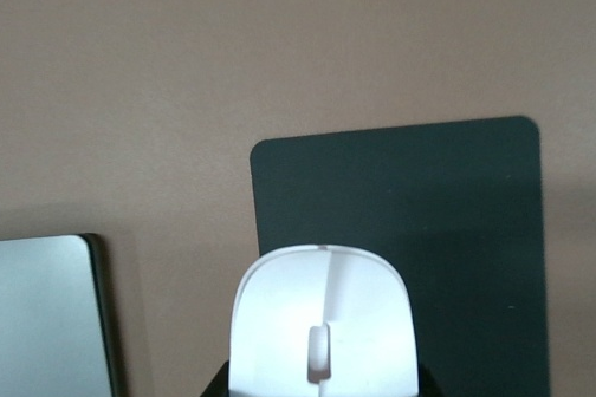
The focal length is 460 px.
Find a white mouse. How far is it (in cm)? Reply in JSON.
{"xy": [323, 351], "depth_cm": 12.6}
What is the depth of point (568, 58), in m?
0.246
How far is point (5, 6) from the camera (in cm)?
27.4
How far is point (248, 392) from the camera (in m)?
0.127
